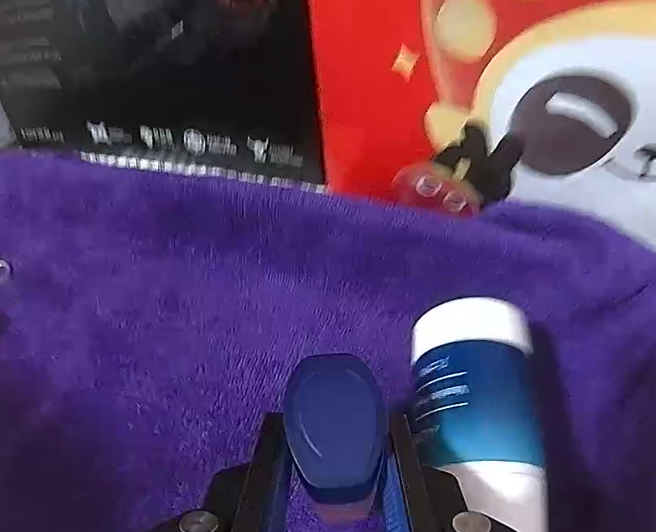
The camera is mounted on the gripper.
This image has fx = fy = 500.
**Question:** what is distance of the spot at (x=153, y=18) to the camera
(in centimeters) No need to be exact.
**Answer:** 18 cm from the camera.

**Question:** Which one is less deep in the scene, the spot at (x=294, y=319) or the spot at (x=618, y=511)?
**Answer:** I'd say the spot at (x=618, y=511).

**Question:** Need to know how much deeper the spot at (x=125, y=75) is than the spot at (x=262, y=356). (in centimeters) No need to be exact.
**Answer:** 4 cm behind.

